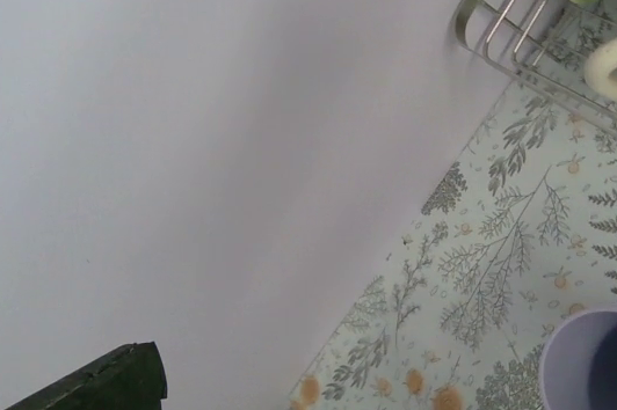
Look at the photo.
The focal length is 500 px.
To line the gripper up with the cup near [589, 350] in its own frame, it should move 11.3 cm to the right and 13.3 cm down.
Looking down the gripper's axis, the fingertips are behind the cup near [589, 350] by 14.8 cm.
